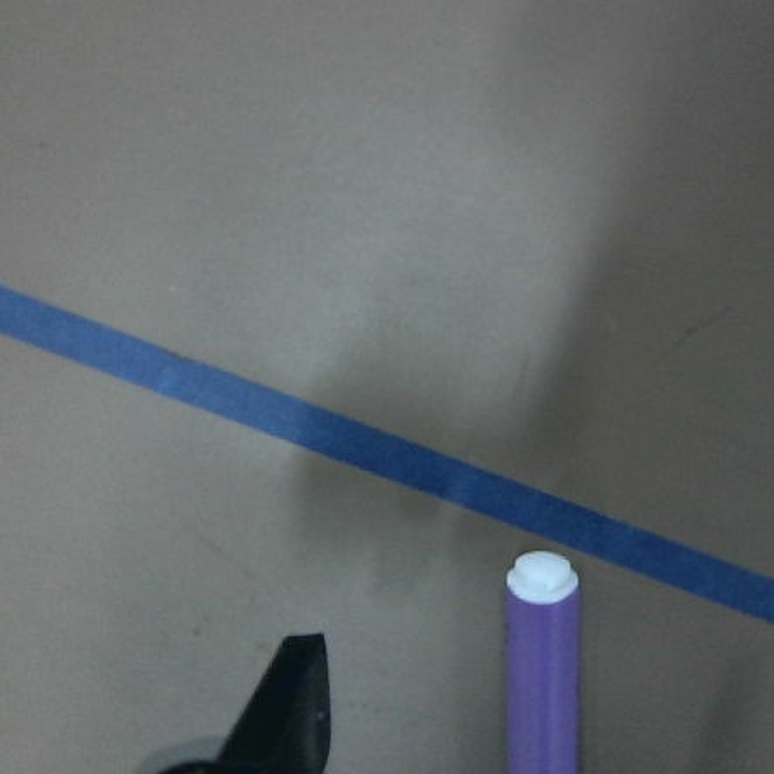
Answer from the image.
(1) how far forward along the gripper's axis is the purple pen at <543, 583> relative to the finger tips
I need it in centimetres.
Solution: 1.3 cm
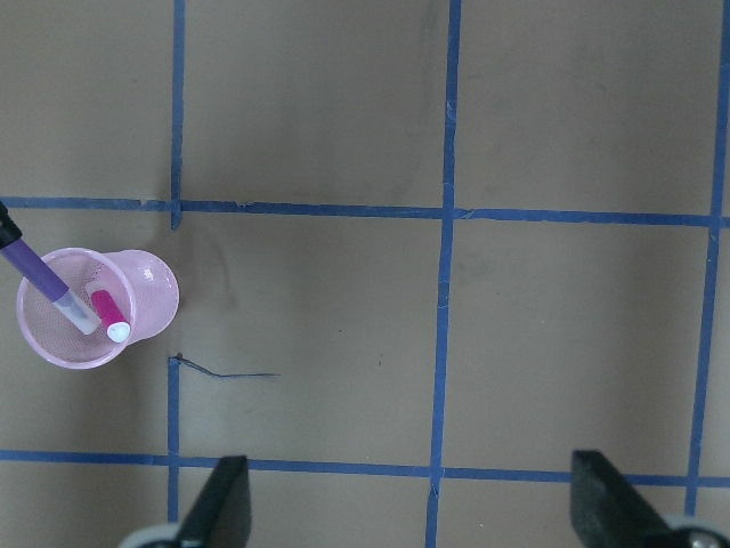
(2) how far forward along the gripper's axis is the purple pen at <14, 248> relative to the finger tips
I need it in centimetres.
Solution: 18.6 cm
